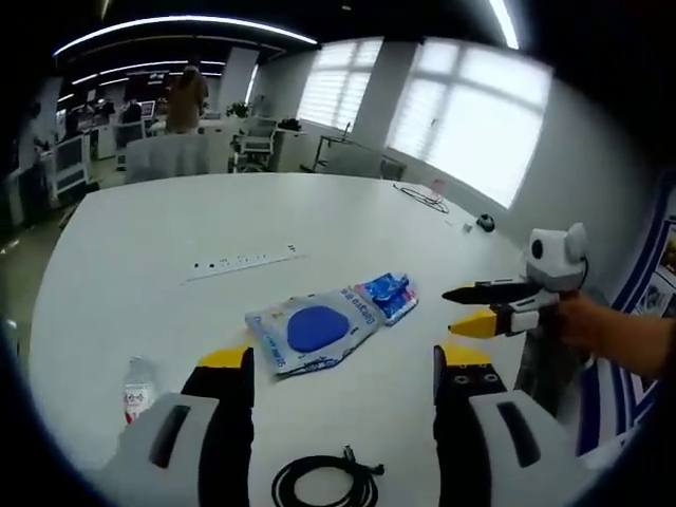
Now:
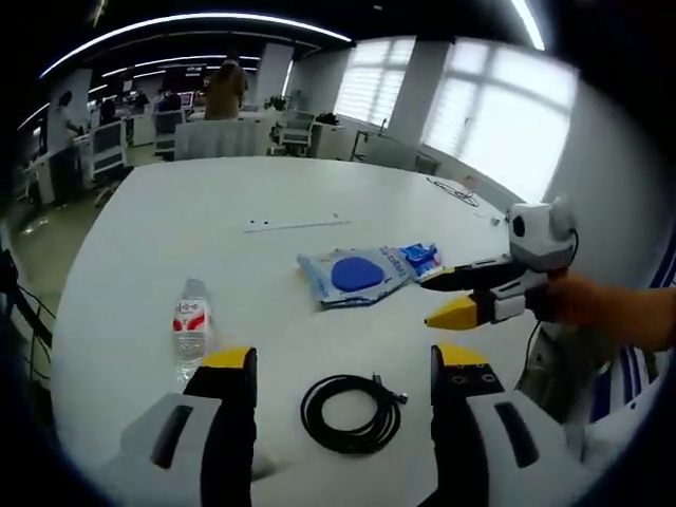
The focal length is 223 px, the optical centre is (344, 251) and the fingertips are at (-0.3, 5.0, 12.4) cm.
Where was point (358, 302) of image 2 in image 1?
[320, 366]
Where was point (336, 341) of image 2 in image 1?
[299, 416]
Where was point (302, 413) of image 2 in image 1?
[274, 493]
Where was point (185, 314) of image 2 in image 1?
[132, 406]
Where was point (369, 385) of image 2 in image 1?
[341, 462]
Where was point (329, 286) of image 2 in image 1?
[284, 349]
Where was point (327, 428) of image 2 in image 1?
[302, 504]
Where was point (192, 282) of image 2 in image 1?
[136, 361]
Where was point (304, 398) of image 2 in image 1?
[275, 480]
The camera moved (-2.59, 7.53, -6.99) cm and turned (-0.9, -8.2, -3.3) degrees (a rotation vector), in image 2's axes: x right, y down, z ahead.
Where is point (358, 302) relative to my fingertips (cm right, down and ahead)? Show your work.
Same point in image 1: (320, 366)
Lens distortion: too large to triangulate
Depth ≈ 36.7 cm
Right of the camera ≈ 2.4 cm
Down from the camera ≈ 8.6 cm
From the fingertips = (right, down, depth) − fingertips = (2.4, 8.6, 36.7) − (-0.3, 5.0, 12.4) = (2.7, 3.6, 24.3) cm
Is that point where the fingertips would close? no
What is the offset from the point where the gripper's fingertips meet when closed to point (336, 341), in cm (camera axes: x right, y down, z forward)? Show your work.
Same point in image 1: (299, 416)
Lens distortion: too large to triangulate
Depth ≈ 30.4 cm
Right of the camera ≈ -1.1 cm
Down from the camera ≈ 13.1 cm
From the fingertips = (right, down, depth) − fingertips = (-1.1, 13.1, 30.4) − (-0.3, 5.0, 12.4) = (-0.8, 8.1, 18.0) cm
Is that point where the fingertips would close? no
